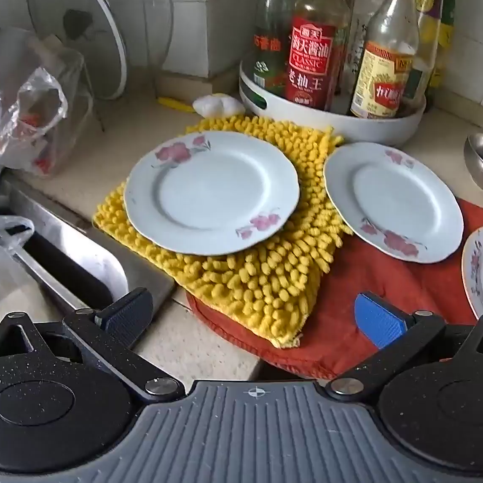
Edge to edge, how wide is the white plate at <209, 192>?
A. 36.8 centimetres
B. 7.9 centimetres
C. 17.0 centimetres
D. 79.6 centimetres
C
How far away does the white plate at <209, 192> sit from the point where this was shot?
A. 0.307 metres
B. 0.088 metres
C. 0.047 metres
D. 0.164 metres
A
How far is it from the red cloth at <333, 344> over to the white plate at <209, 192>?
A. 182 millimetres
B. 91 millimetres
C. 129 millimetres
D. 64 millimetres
A
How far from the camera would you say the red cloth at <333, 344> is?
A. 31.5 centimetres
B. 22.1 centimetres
B
